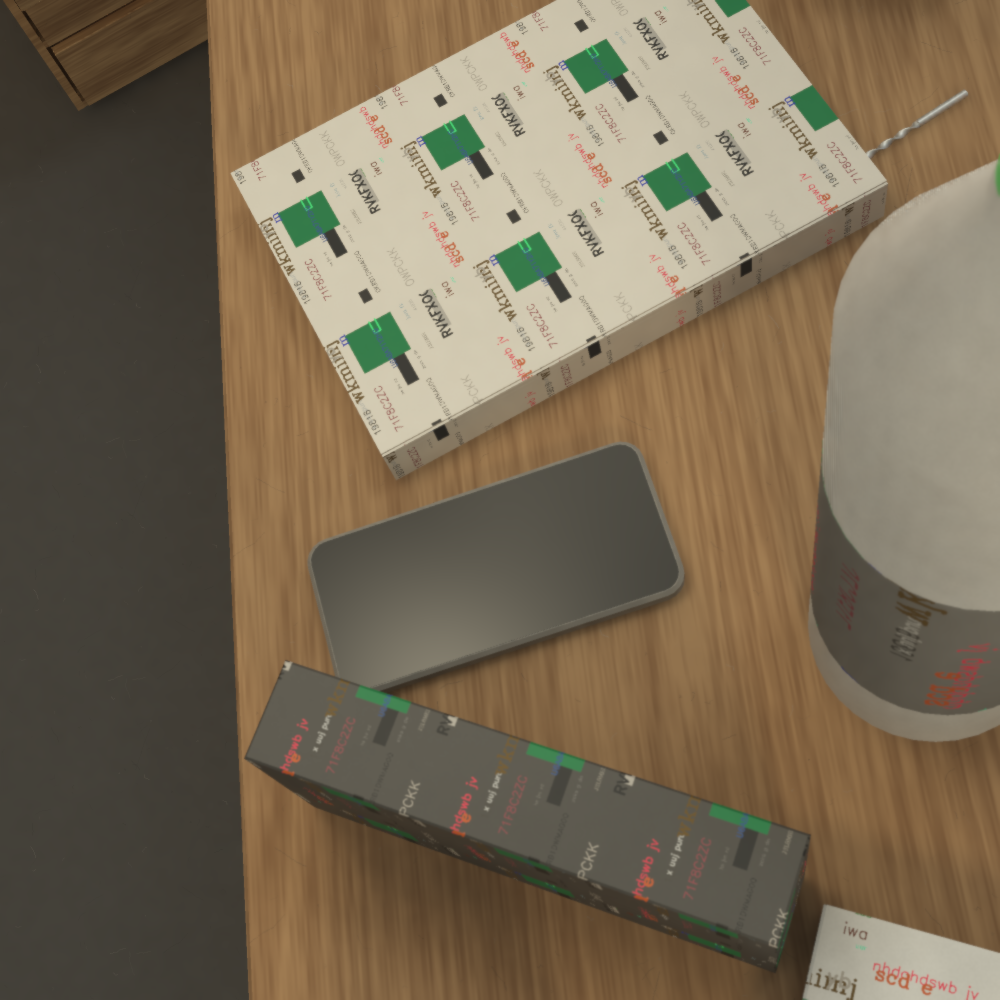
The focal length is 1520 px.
Q: depth check: pixel [969, 973] vs pixel [822, 345], which is farther
A: Pixel [822, 345]
Q: From the camera, how far is pixel [988, 695]? Give it in centimeters.
A: 49.4 centimeters
Q: Report the point-to-point distance between the book near [552, 207] and the box near [535, 814]. Give it in centimeters.
A: 27.0 centimeters
Q: If you stretched a string from the phone near [495, 569] straight to pixel [988, 695], how long would it be? Give it in centimeters.
A: 19.3 centimeters
Q: How far into the scene is the book near [552, 207], counting from the camera? Give it in centimeters.
A: 63.2 centimeters
Q: The box near [535, 814] is it farther from camera than the phone near [495, 569]? Write 1 for yes and 0 for no.
A: 0
Q: does pixel [725, 458] exceed 80 centimeters in distance from the camera
Write 1 for yes and 0 for no.
A: 0
